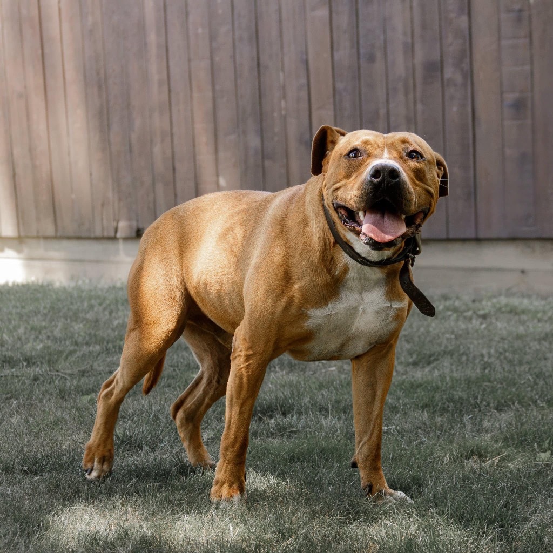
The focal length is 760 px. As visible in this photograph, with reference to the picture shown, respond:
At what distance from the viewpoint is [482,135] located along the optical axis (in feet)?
24.5

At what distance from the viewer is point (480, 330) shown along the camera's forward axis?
6.41 metres

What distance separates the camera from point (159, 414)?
4.47m

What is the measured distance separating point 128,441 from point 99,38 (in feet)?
20.7

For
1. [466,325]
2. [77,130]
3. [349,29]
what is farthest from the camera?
[77,130]

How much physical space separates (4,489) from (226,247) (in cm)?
146

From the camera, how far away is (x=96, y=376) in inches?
208

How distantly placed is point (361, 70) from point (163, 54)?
2.34 m

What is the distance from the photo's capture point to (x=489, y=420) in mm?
4367

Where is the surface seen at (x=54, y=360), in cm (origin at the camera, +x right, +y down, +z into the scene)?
(-163, 62, 559)

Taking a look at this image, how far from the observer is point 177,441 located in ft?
13.5

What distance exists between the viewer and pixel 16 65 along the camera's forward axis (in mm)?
9672

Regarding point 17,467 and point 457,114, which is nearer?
point 17,467

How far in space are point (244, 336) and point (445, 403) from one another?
6.36ft

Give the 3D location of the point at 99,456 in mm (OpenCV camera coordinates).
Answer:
(-846, 859, 3631)

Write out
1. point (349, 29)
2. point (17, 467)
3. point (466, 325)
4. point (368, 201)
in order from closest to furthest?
point (368, 201), point (17, 467), point (466, 325), point (349, 29)

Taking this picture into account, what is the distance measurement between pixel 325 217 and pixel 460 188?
15.7 feet

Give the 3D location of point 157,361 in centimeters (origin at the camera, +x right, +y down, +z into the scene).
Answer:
(-60, 43, 385)

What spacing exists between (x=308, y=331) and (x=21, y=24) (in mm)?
7960

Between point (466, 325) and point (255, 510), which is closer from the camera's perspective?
point (255, 510)

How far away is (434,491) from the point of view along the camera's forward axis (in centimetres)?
328

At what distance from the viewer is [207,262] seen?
364cm

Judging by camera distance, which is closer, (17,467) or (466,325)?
(17,467)
